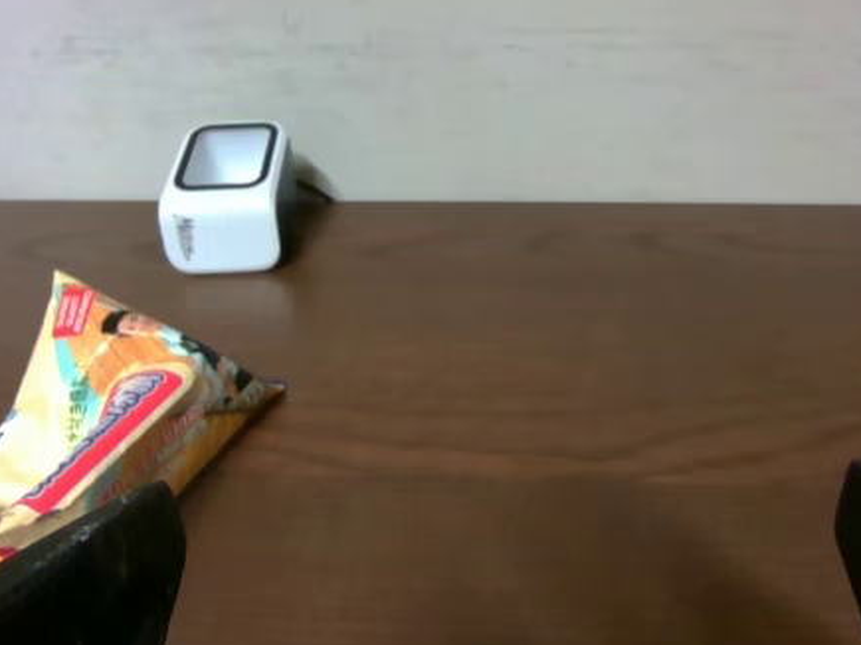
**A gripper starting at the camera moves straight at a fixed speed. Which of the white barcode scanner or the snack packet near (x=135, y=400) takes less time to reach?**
the snack packet

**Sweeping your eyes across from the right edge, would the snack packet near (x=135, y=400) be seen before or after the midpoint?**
after

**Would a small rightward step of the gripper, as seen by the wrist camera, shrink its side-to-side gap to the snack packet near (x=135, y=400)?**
no

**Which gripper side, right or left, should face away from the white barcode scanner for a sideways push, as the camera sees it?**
right

